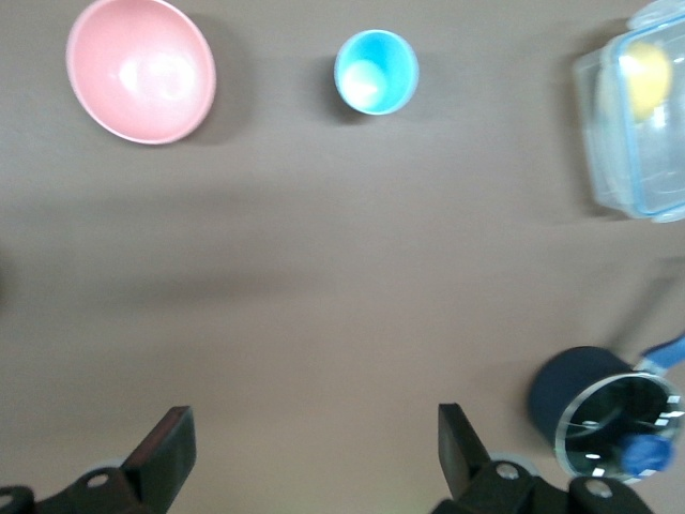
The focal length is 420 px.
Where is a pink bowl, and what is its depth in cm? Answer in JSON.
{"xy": [141, 70], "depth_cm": 43.7}
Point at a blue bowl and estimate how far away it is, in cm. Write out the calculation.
Position in the image: (377, 64)
Endpoints: (376, 30), (376, 114)
Apparent size = 114 - 30 = 84 px
Physical size ≈ 8.3 cm
Depth = focal length · physical size / apparent size = 420 · 8.3 / 84 = 41.5 cm
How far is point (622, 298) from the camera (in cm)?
57.9
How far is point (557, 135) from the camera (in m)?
0.510
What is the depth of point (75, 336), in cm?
52.1
